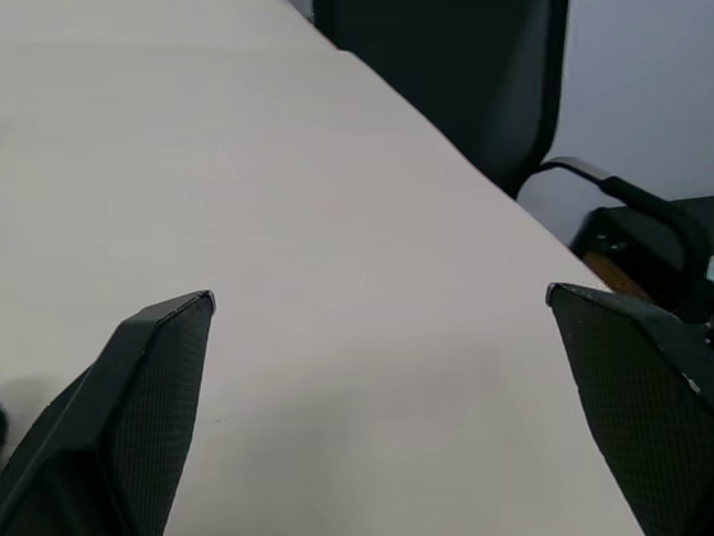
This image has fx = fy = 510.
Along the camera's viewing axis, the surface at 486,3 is 0.803 m out.
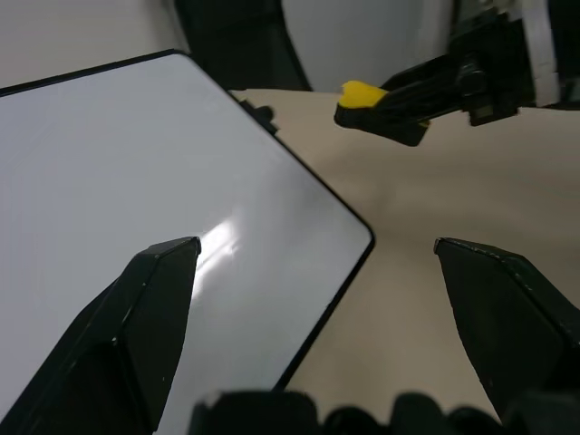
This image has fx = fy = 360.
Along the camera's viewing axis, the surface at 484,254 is 0.080 m out.
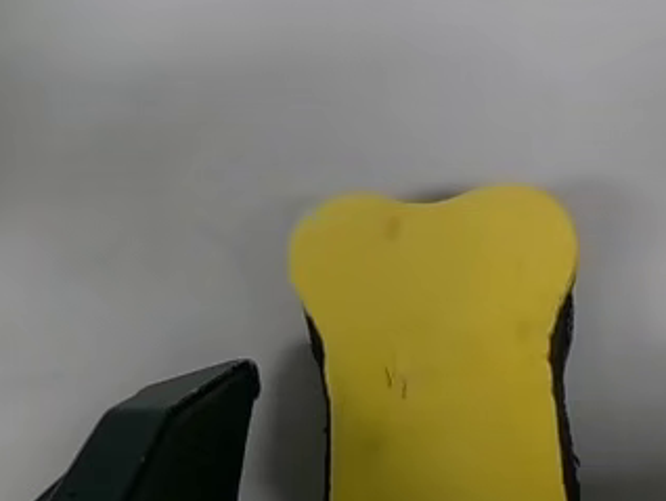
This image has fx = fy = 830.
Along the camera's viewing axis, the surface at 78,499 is 0.069 m out.
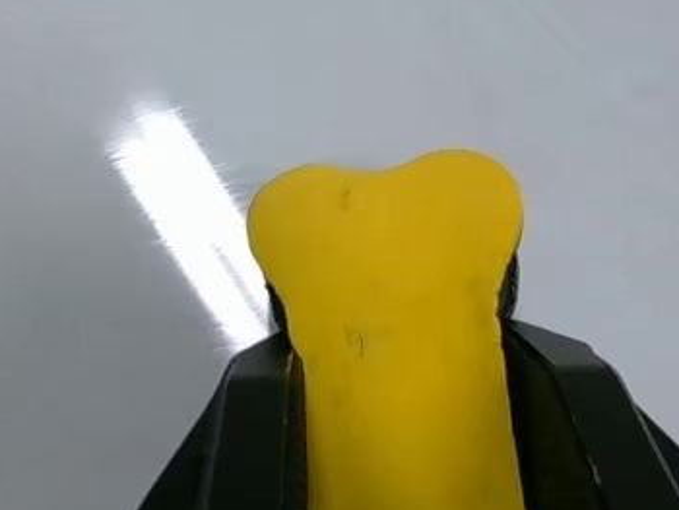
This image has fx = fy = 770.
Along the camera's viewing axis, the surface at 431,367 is 0.088 m out.
